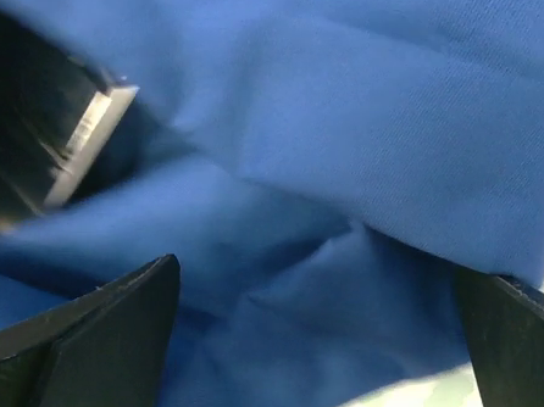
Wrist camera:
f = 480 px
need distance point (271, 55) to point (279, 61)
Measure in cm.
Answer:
0.4 centimetres
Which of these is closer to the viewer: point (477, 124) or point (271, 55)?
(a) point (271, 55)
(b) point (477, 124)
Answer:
b
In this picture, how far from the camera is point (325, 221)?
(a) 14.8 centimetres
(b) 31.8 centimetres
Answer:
a
